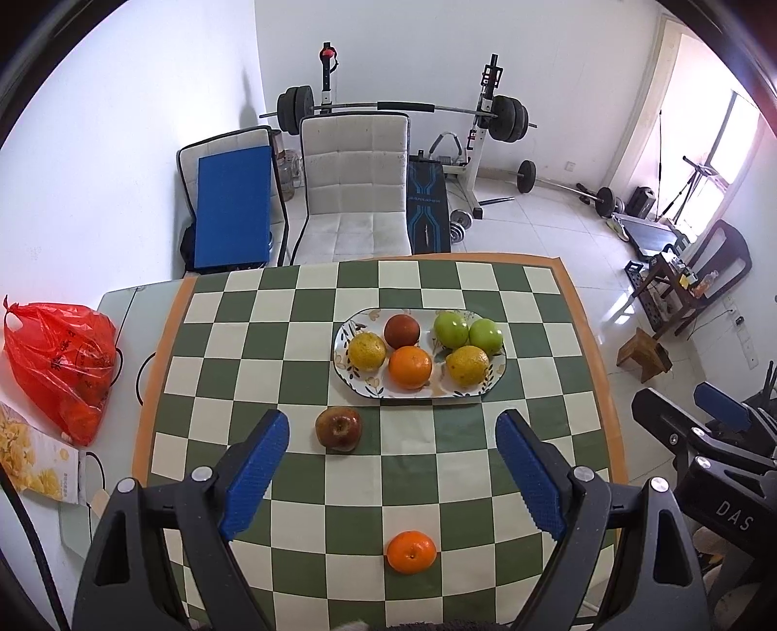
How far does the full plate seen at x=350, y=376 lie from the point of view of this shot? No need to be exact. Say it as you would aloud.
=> forty-five centimetres
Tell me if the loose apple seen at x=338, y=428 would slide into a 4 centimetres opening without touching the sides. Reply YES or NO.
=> NO
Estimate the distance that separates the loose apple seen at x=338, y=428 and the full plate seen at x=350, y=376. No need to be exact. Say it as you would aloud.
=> ten centimetres
